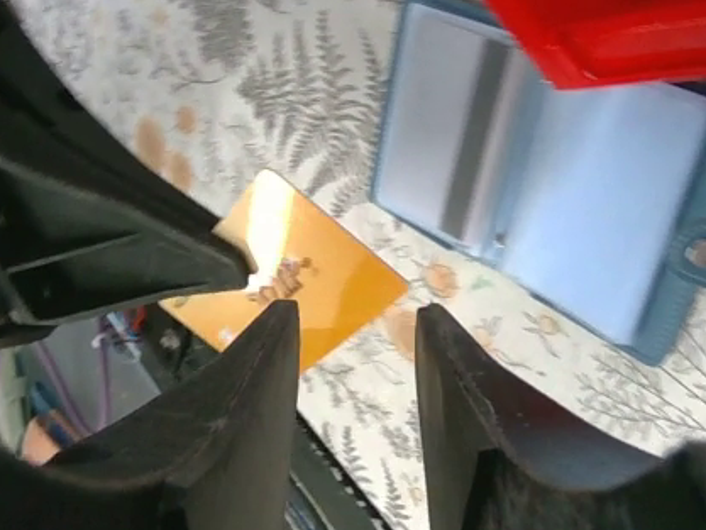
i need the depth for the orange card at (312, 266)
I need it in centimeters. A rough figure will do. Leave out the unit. 22
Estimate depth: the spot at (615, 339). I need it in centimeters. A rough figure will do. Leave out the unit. 27
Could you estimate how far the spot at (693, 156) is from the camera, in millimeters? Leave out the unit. 233
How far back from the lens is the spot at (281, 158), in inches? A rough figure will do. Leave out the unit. 16
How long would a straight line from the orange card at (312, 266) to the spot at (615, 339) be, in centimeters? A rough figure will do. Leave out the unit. 12
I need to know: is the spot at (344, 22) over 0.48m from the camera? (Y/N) N
